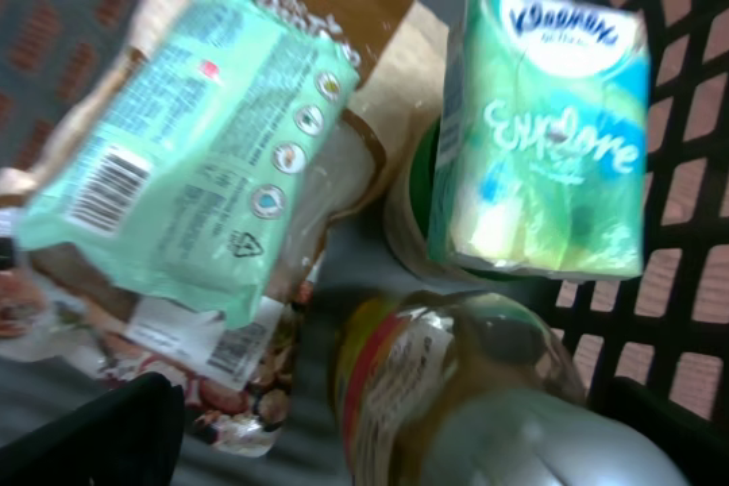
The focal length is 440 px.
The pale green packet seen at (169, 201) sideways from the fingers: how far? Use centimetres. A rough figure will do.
Left by 7 cm
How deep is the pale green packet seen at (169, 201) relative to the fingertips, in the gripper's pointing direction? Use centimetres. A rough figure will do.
About 7 cm
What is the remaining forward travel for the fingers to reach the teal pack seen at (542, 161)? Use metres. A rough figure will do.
About 0.04 m
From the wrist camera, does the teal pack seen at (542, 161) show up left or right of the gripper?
Right
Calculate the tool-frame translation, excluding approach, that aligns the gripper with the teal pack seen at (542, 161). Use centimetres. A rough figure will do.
Right by 4 cm, then up by 4 cm
